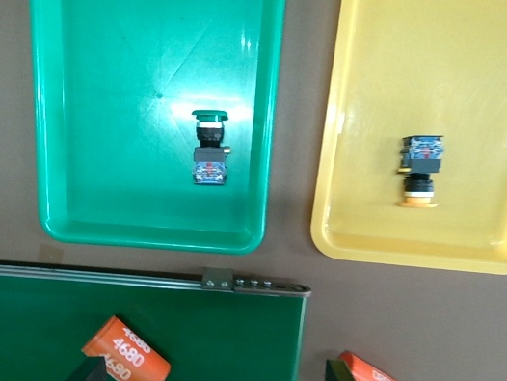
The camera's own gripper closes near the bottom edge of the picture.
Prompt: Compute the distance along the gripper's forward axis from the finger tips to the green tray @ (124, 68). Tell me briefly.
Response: Estimated 27 cm.

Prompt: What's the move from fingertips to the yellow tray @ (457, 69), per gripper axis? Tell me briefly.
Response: About 25 cm right, 21 cm up and 26 cm forward.

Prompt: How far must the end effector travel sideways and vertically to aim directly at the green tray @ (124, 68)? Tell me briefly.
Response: Just 12 cm left and 21 cm up.

